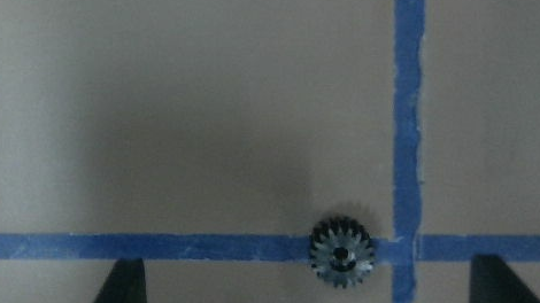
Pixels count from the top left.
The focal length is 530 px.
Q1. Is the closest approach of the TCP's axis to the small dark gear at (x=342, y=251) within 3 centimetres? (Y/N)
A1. Y

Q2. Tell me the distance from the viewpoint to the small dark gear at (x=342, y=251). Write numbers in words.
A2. eighteen centimetres

